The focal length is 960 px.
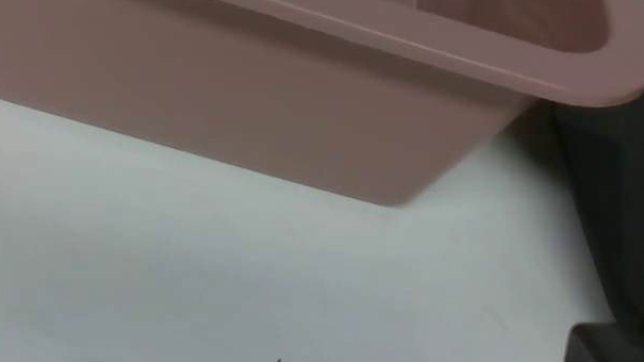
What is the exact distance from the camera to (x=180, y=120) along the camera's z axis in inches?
10.75

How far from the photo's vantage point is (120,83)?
25.9 cm

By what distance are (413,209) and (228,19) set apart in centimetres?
10.6

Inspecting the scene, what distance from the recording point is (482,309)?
29.0 cm

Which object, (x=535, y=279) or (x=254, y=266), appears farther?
(x=535, y=279)

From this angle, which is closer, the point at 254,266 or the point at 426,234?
the point at 254,266

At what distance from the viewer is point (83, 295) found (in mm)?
245

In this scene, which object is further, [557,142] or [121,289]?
[557,142]

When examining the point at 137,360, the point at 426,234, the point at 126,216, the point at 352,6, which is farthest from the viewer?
the point at 426,234

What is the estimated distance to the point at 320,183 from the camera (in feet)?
0.96

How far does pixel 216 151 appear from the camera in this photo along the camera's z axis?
0.28 meters

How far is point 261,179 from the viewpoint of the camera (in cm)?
29.3

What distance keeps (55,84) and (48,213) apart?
3.7 centimetres

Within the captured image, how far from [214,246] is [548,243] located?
0.11 meters

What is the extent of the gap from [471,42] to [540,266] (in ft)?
0.37

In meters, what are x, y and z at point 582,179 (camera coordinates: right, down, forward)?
(0.087, -0.001, 0.327)

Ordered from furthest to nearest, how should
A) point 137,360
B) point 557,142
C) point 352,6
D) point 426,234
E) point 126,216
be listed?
point 557,142 → point 426,234 → point 126,216 → point 137,360 → point 352,6

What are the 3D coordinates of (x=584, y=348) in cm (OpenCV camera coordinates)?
(3.0, 1.9, 11.2)

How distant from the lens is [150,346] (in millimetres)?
243

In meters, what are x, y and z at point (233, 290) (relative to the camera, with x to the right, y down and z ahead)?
(-0.024, 0.030, 0.263)

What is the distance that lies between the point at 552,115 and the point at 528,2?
0.189 feet

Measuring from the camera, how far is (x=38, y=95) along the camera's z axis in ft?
0.89

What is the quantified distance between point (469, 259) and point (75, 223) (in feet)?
0.40
